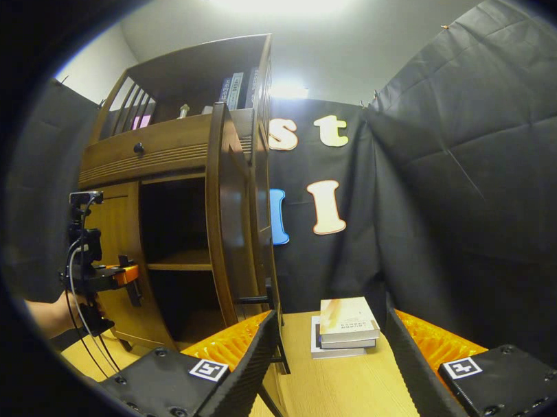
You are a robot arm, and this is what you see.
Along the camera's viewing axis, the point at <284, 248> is 41.2 in out.
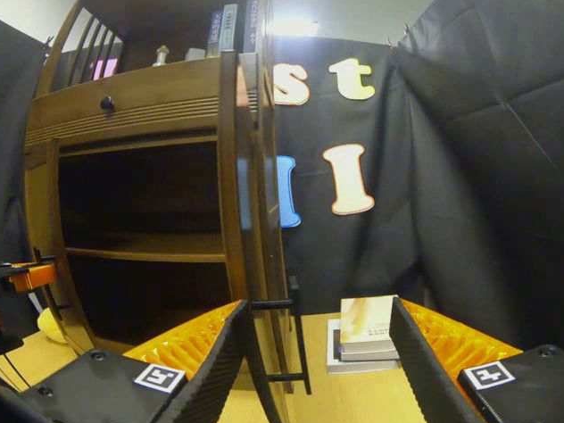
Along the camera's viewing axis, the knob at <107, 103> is 16.2 in out.
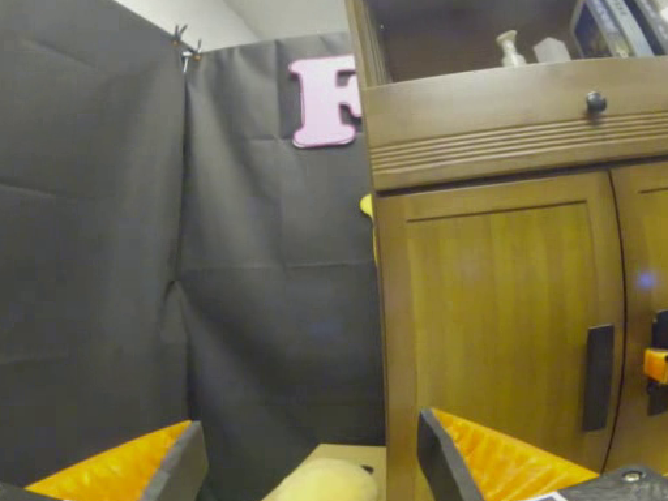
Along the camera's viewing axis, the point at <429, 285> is 16.9 in out.
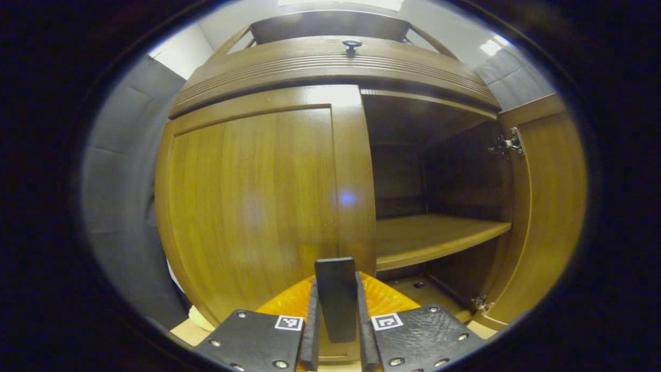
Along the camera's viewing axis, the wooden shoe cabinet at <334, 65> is 5.9 in out.
